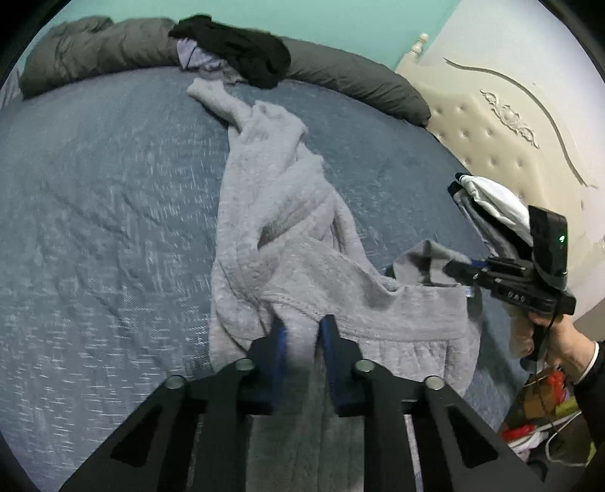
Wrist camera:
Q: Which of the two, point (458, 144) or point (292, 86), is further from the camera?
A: Point (458, 144)
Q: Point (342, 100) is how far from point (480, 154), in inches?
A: 27.1in
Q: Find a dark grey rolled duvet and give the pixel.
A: (359, 79)
